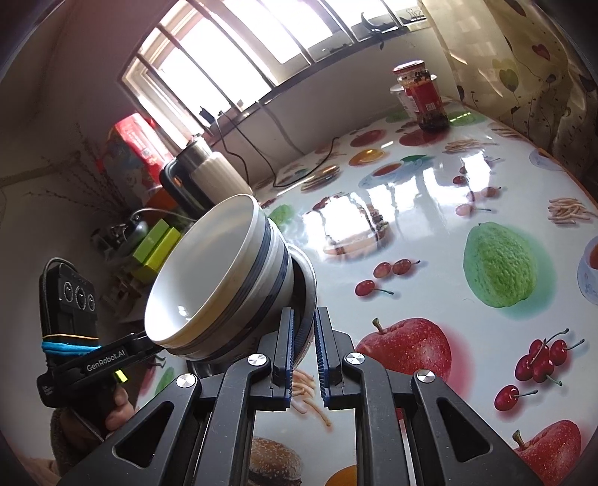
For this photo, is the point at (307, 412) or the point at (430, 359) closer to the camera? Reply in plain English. The point at (430, 359) is closest.
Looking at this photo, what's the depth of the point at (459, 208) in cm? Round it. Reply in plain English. 20 cm, roughly.
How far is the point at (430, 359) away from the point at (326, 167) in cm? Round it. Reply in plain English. I get 44 cm.
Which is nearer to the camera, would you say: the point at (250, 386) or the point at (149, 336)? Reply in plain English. The point at (250, 386), it seems.
